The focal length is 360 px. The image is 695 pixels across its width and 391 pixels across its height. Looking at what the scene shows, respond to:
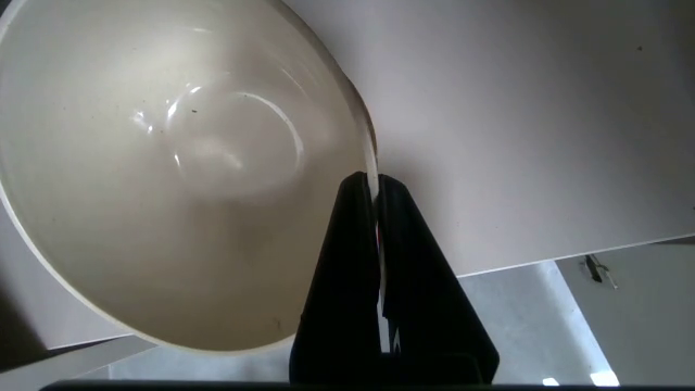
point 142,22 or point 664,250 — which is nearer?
point 142,22

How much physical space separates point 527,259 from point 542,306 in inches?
16.78

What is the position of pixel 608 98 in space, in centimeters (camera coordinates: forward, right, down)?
(16.2, 12.1, -4.5)

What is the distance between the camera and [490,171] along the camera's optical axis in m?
0.17

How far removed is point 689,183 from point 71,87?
26.7cm

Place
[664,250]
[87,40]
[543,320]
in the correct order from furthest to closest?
[543,320], [664,250], [87,40]

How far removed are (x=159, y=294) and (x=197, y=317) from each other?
2.1cm

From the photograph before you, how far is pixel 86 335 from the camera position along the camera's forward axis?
9.06 inches

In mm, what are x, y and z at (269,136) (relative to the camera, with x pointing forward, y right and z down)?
(176, -38, -29)

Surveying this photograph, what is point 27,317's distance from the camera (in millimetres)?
239

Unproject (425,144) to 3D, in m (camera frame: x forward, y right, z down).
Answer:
(0.185, 0.041, -0.026)

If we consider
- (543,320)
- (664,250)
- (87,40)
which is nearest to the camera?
(87,40)

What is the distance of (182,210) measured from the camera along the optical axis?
0.18 meters

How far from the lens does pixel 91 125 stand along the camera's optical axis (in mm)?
159

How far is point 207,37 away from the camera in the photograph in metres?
0.15

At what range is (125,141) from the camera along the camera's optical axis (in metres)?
0.17

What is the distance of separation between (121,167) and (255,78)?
0.08 meters

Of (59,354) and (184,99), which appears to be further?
(59,354)

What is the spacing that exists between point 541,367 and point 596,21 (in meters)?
0.51

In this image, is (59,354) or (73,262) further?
(59,354)

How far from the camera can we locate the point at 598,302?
1.108 ft

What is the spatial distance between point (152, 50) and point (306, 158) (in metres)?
0.08

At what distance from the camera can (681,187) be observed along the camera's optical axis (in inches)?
5.98
